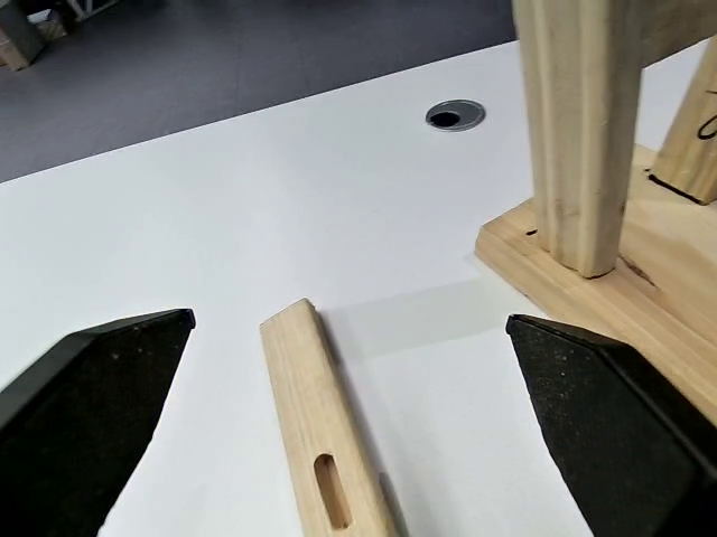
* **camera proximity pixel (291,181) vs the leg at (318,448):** the leg at (318,448)
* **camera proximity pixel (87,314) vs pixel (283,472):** pixel (283,472)
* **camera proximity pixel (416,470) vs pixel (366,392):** pixel (416,470)
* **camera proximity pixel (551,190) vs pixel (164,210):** pixel (551,190)
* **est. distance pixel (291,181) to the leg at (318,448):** 23.7 cm
